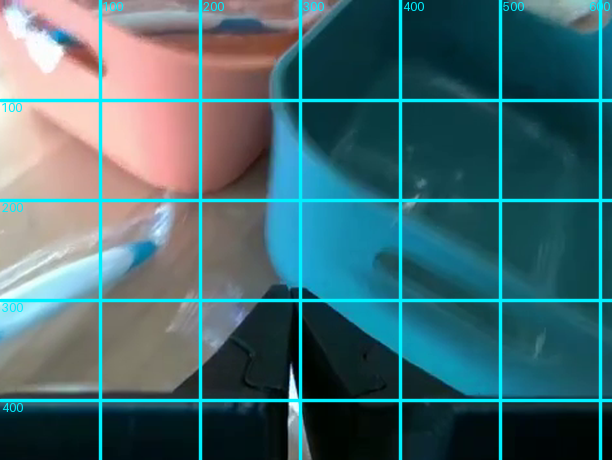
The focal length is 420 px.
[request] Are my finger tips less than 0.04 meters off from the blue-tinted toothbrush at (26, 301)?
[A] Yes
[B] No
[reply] [B] No
